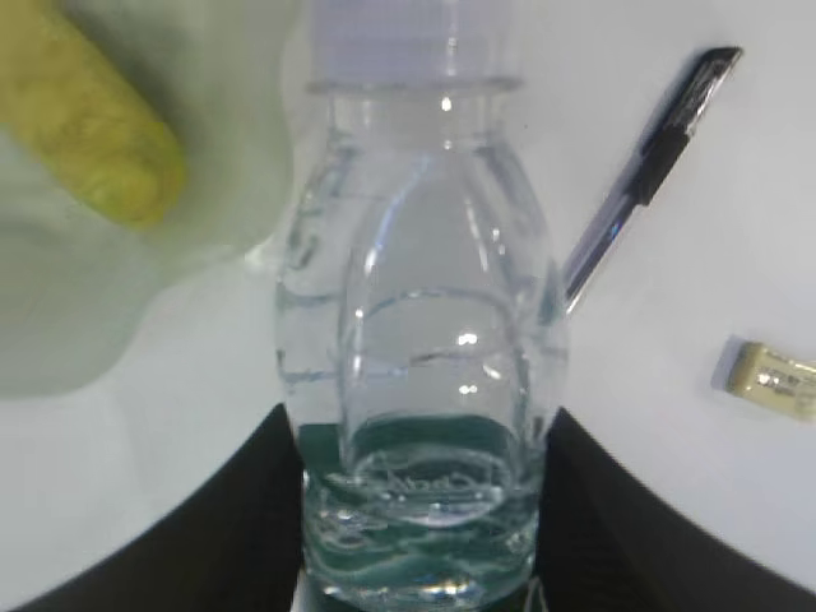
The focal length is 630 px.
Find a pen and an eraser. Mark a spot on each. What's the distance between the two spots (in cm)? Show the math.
Pen: pixel (636, 191), depth: about 23.9 cm
Eraser: pixel (766, 378), depth: about 24.5 cm
Offset across the image: about 8.9 cm
Depth offset = 24.5 - 23.9 = 0.6 cm
Straight-line distance = sqrt(offset across the image^2 + depth offset^2) = sqrt(8.9^2 + 0.6^2) = 8.9 cm
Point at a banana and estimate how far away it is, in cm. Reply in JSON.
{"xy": [91, 115], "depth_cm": 17.4}
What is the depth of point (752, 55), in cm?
24.5
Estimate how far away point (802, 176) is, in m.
0.251
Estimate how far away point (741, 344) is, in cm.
25.3
